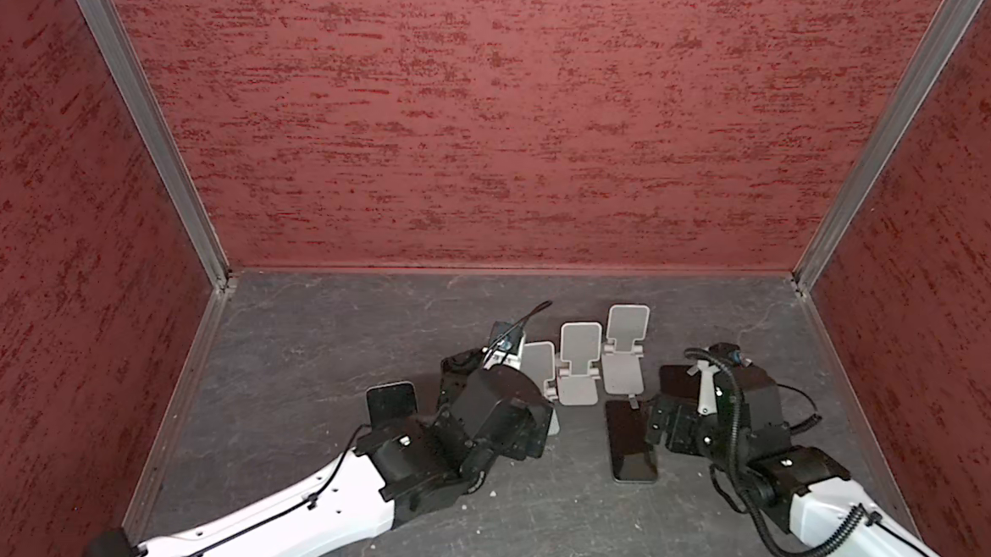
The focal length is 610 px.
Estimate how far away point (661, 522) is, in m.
0.912
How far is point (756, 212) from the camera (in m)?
1.155
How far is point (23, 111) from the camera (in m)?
0.738
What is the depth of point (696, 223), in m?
1.170
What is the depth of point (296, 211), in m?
1.149
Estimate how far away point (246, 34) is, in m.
0.896
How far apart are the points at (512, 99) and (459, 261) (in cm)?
38.0
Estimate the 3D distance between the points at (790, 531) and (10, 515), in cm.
86.7
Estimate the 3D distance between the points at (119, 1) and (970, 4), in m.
1.182
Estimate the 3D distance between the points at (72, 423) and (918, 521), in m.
1.258
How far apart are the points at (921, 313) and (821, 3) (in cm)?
48.5
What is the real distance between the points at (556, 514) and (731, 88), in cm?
71.2
